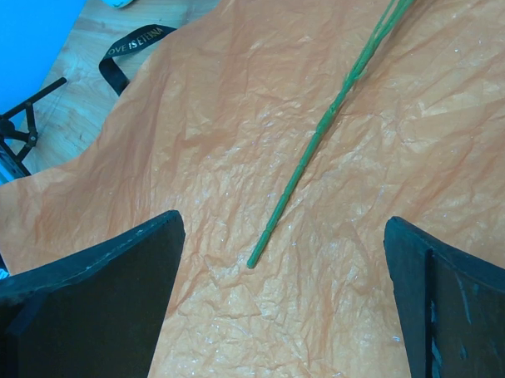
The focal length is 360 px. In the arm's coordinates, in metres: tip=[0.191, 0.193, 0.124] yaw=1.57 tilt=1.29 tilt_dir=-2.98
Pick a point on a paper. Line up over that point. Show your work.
Paper: pixel (487, 144)
Going straight down, the gripper lands at: (367, 254)
Error right in the image ≈ 0.082 m
Error up in the image ≈ 0.060 m
Image right, in the arm's axes = (cos(yaw), sin(yaw)) = (cos(1.57), sin(1.57)) = (0.001, 1.000)
Image up, in the arm's axes = (-sin(yaw), cos(yaw)) = (-1.000, 0.001)
Move = error right · image right + error up · image up = 0.082 · (0.001, 1.000) + 0.060 · (-1.000, 0.001) = (-0.060, 0.082) m
Goal = tip + move = (0.191, 0.193) + (-0.060, 0.082) = (0.131, 0.275) m
Distance to move = √((-0.060)² + 0.082²) = 0.102 m
Lined up before the move (within 0.02 m)? 0.102 ≥ 0.02, so no
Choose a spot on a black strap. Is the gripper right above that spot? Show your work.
Black strap: pixel (149, 33)
Going straight down, the gripper lands at: (367, 254)
Error right in the image ≈ -0.262 m
Error up in the image ≈ 0.298 m
Image right, in the arm's axes = (cos(yaw), sin(yaw)) = (cos(1.57), sin(1.57)) = (0.001, 1.000)
Image up, in the arm's axes = (-sin(yaw), cos(yaw)) = (-1.000, 0.001)
Move = error right · image right + error up · image up = -0.262 · (0.001, 1.000) + 0.298 · (-1.000, 0.001) = (-0.298, -0.262) m
Goal = tip + move = (0.191, 0.193) + (-0.298, -0.262) = (-0.107, -0.069) m
Distance to move = √((-0.298)² + (-0.262)²) = 0.397 m
Lined up (within 0.02 m)? 0.397 ≥ 0.02, so no
